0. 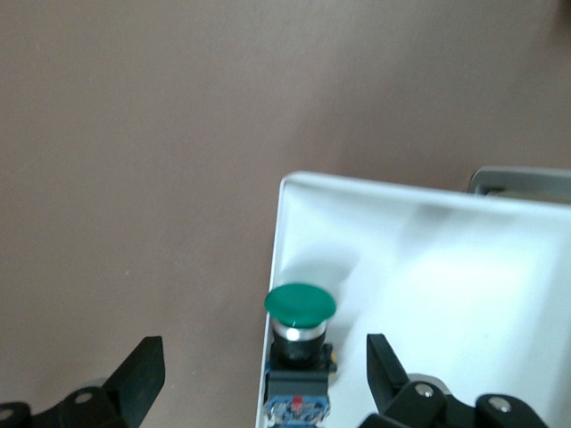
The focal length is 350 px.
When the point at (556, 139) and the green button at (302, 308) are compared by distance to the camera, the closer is the green button at (302, 308).
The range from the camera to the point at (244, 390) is thirty-two centimetres.
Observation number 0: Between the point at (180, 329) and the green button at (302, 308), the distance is sixteen centimetres.
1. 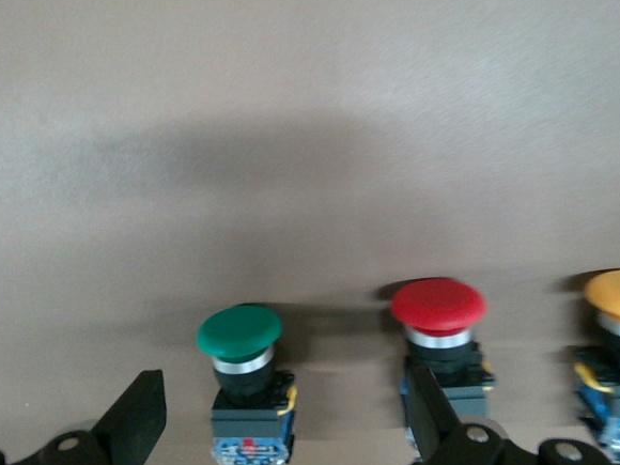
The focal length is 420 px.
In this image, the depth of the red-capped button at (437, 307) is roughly seventeen centimetres.
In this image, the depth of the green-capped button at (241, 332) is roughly nineteen centimetres.
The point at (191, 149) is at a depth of nineteen centimetres.
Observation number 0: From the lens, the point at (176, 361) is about thirty-two centimetres away.
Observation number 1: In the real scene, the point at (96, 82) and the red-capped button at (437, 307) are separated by eighteen centimetres, point to point.
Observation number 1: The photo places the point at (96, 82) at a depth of nineteen centimetres.
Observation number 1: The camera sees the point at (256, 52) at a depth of eighteen centimetres.
